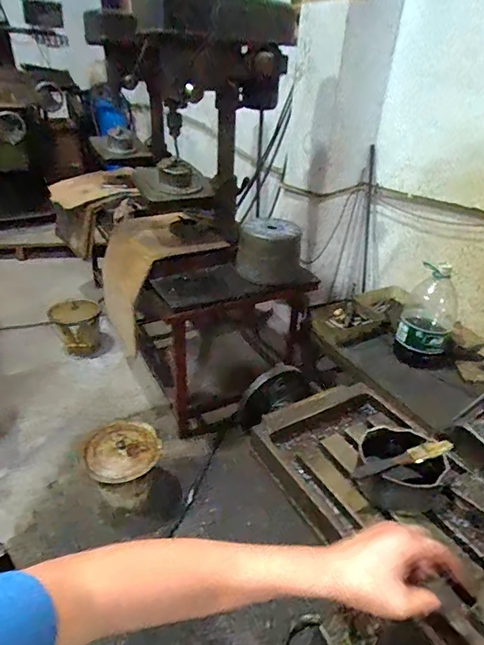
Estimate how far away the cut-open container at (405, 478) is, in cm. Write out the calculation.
Endpoints: (357, 466), (450, 466)
True size ≈ 12.7 cm
Size in the image = 450 − 357 = 93 px
Focal length ≈ 430 px
Distance from the camera = focal length × true size ÷ size in the image = 430 × 12.7 ÷ 93 = 58.7 cm
